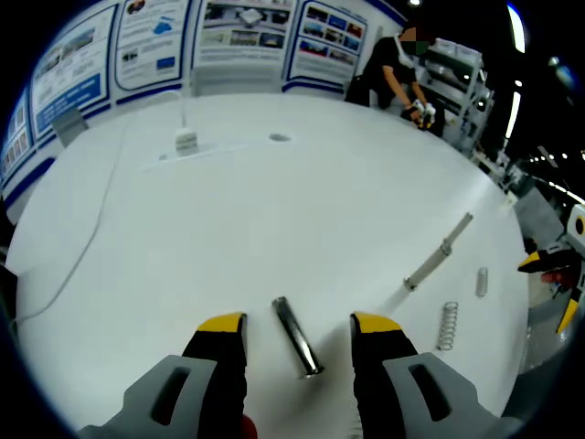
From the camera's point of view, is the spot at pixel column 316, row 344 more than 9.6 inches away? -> No
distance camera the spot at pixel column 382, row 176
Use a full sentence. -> The range from the camera to the spot at pixel column 382, row 176 is 12.1 inches.
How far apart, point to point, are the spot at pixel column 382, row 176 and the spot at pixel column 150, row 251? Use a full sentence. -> The 3D distance between the spot at pixel column 382, row 176 and the spot at pixel column 150, row 251 comes to 13.6 inches.
